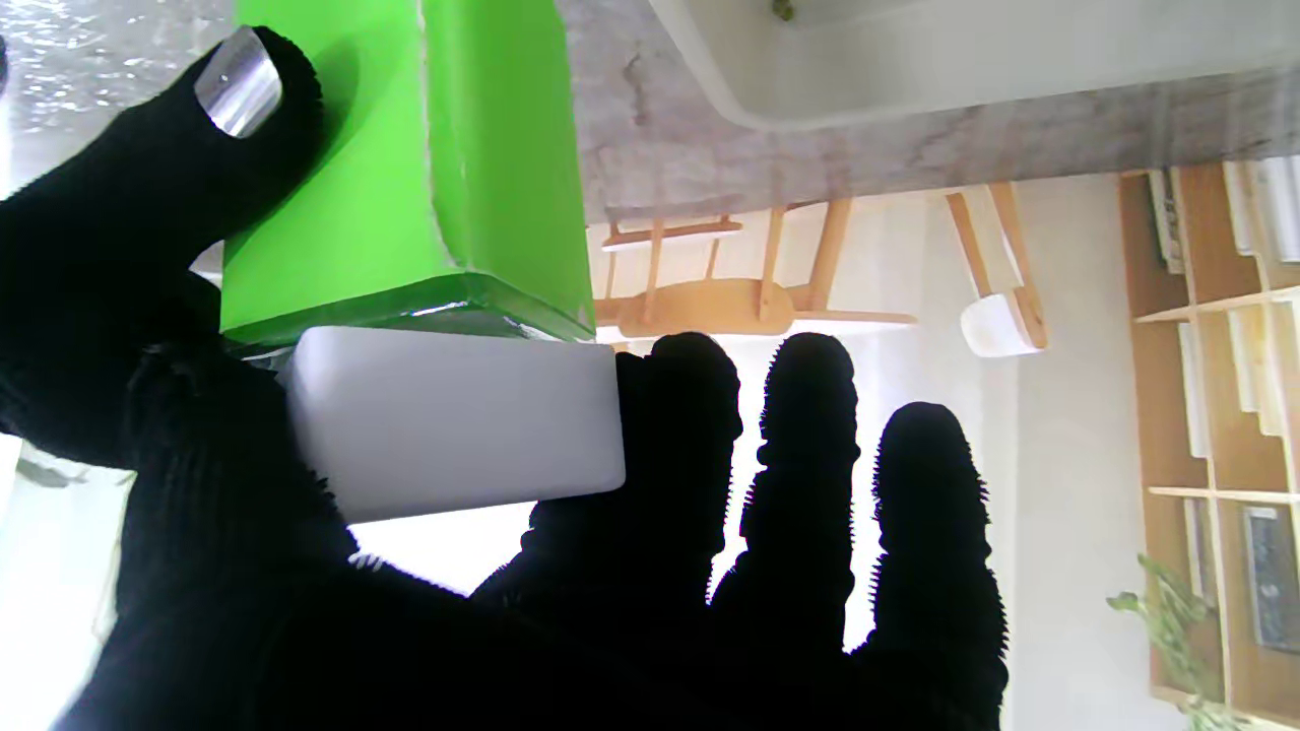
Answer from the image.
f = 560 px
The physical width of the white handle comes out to 0.03m.
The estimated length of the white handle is 0.05m.
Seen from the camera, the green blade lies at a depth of 0.10m.
